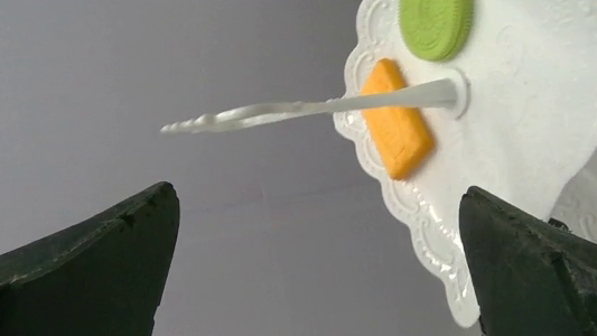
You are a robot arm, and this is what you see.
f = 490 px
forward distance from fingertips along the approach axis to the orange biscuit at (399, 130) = 7.1 cm
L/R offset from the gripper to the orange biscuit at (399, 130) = 3.8 cm right
